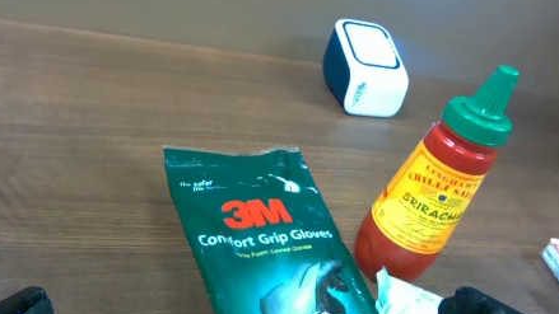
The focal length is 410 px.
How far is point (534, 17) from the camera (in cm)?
68.4
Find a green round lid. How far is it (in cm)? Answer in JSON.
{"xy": [474, 117], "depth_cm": 25.5}
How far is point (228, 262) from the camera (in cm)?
29.1
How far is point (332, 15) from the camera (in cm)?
62.5
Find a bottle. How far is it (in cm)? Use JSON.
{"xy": [411, 219], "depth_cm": 29.6}
